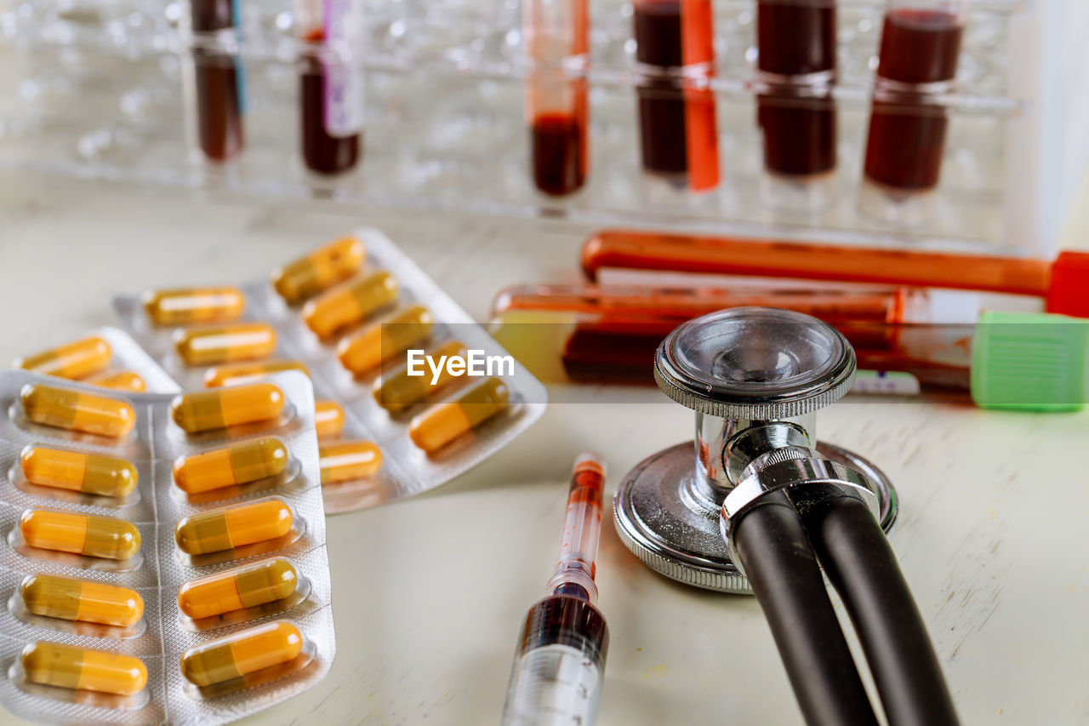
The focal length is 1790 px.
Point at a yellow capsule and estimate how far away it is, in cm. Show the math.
Position in the image: (82, 668)
Edge pixels: (22, 659), (146, 679)
Apparent span = √((146 − 22)² + (679 − 659)²) = 126 px
True span ≈ 1.8 cm
Depth = focal length × true span / apparent span = 1790 × 1.8 / 126 = 25.6 cm
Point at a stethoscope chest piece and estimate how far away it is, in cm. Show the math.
Position in the image: (739, 438)
Edge pixels: (659, 571), (813, 318)
Apparent span = √((813 − 659)² + (571 − 318)²) = 296 px
True span ≈ 4.4 cm
Depth = focal length × true span / apparent span = 1790 × 4.4 / 296 = 26.6 cm
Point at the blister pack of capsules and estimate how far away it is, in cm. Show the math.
Position in the image: (353, 362)
Edge pixels: (117, 297), (529, 424)
Apparent span = √((529 − 117)² + (424 − 297)²) = 431 px
True span ≈ 7.8 cm
Depth = focal length × true span / apparent span = 1790 × 7.8 / 431 = 32.4 cm
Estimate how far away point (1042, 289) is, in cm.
31.9
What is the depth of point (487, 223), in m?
0.384
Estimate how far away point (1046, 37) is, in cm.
33.3
